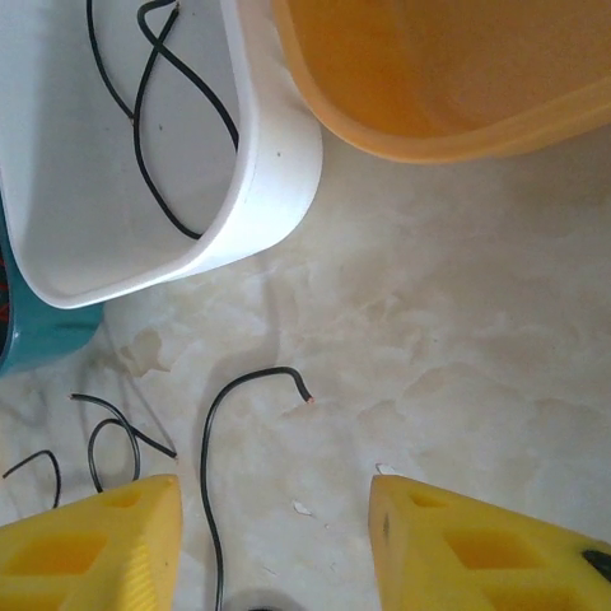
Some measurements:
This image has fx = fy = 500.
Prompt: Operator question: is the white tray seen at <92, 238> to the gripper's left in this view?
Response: yes

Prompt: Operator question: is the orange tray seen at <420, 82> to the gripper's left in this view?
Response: no

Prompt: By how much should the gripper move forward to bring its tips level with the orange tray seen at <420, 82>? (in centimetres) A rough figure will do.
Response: 13 centimetres

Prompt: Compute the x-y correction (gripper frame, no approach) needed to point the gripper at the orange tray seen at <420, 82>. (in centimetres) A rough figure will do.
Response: 5 centimetres right / 7 centimetres up

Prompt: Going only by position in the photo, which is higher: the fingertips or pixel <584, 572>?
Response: the fingertips

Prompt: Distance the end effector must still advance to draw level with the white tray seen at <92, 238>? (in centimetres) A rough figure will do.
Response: 20 centimetres

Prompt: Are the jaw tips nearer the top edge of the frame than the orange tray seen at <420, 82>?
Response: no

